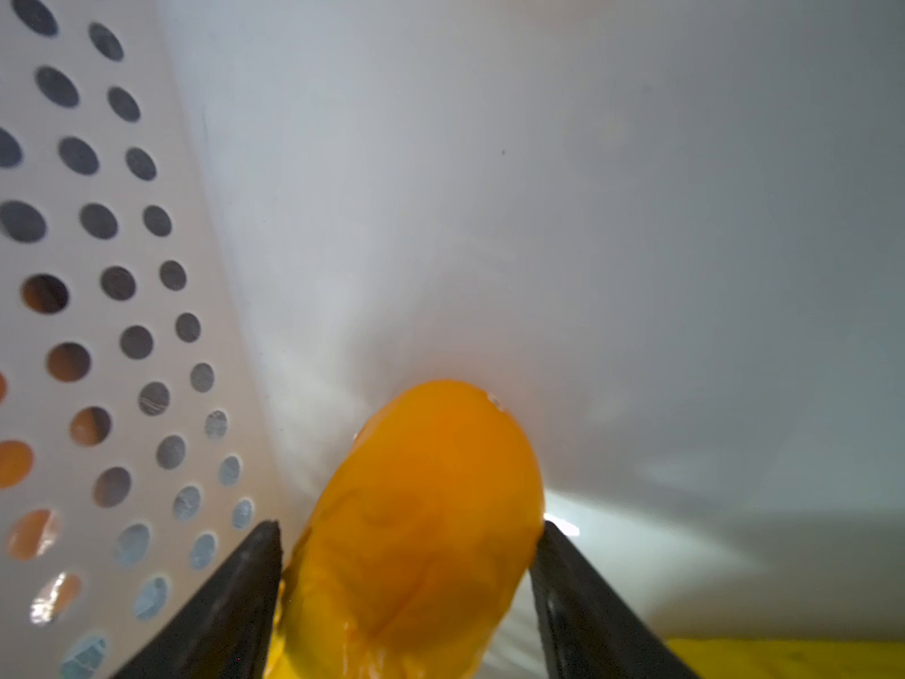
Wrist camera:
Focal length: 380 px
To withdraw sideways from the white perforated plastic basket @ (23, 142), should the gripper move to the left or to the right? Answer in JSON. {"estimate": "right"}
To place the white perforated plastic basket @ (23, 142) at the wrinkled yellow-orange mango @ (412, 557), which direction across the image would it travel, left or right? Answer in JSON. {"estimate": "right"}
For reaching the white perforated plastic basket @ (23, 142), does the wrinkled yellow-orange mango go up or down in the picture? Answer in JSON. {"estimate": "up"}
Is advancing the gripper 1.1 centimeters enough to take its fingertips past the white perforated plastic basket @ (23, 142)? Answer in JSON. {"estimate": false}
